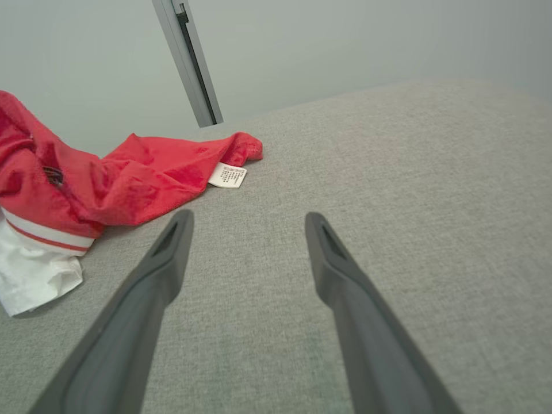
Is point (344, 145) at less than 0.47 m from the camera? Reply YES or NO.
YES
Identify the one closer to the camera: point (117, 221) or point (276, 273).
point (276, 273)
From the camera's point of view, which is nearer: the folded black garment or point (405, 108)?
Not in frame
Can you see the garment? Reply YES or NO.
YES
